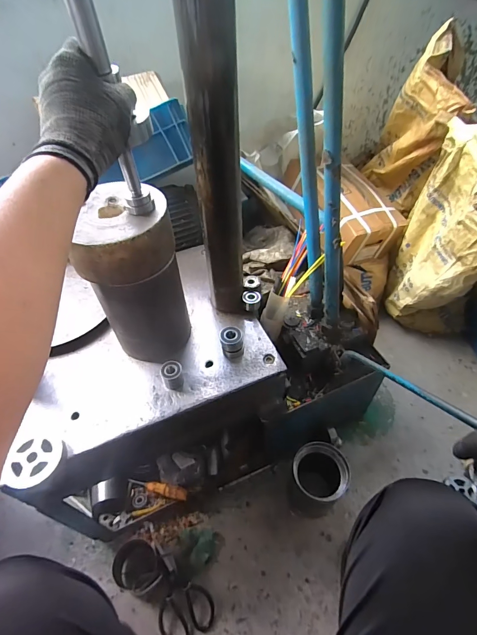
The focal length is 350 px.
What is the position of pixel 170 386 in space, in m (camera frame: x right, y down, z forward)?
(-0.112, 0.114, 0.576)

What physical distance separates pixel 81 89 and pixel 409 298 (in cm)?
98.1

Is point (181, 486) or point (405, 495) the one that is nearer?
point (405, 495)

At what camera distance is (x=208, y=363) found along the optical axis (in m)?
0.608

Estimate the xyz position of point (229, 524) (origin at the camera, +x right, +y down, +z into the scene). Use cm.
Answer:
(-2.2, 50.0, 84.2)

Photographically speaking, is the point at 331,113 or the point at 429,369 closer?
the point at 331,113

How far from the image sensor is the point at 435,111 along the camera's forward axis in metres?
0.874

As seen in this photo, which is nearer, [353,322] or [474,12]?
[353,322]

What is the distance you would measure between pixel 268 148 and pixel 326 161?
0.750m

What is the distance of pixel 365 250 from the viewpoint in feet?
3.555

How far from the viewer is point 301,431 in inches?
33.29

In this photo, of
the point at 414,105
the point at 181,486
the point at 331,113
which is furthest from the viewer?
the point at 414,105

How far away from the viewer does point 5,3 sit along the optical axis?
721 mm

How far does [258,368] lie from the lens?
0.598m

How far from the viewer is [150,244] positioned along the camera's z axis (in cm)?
44.9

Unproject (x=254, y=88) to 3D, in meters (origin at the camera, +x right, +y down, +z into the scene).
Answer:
(0.048, -0.680, 1.037)

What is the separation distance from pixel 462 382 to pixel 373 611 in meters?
0.899

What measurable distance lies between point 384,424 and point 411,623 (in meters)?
0.675

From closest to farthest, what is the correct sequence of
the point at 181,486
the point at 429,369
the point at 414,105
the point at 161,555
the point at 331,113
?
1. the point at 331,113
2. the point at 161,555
3. the point at 181,486
4. the point at 414,105
5. the point at 429,369

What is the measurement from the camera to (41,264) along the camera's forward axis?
0.252 metres

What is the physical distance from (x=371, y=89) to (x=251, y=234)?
2.317 feet

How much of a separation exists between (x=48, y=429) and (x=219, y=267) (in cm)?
36.6

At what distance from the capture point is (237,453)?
89.5 centimetres
